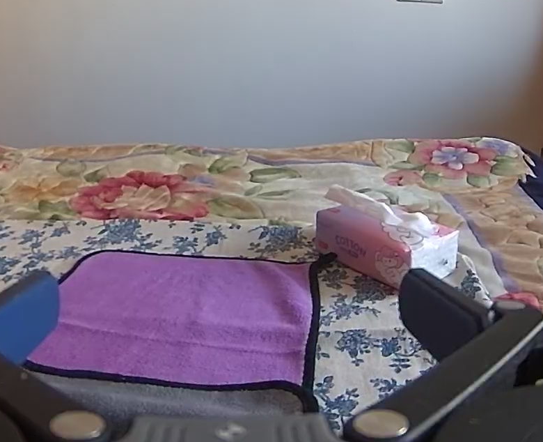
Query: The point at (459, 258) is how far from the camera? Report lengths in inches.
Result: 23.3
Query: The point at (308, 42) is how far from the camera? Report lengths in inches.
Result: 68.1
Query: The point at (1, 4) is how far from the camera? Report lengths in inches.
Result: 67.5
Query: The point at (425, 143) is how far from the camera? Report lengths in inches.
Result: 43.5
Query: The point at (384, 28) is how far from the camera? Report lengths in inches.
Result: 66.6
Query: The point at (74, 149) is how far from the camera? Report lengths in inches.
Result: 45.2
